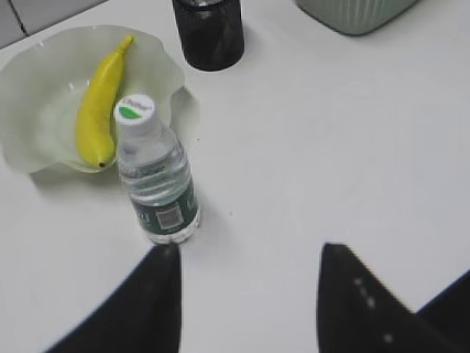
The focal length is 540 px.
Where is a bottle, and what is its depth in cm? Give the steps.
Location: (156, 172)
Edge pixels: (121, 178), (187, 159)
Span in the image = √((187 − 121)² + (178 − 159)²) = 69 px
True span ≈ 5.4 cm
Distance = focal length × true span ÷ span in the image = 540 × 5.4 ÷ 69 = 42.3 cm
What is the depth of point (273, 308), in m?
0.48
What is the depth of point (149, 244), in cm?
52.9
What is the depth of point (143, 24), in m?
0.73
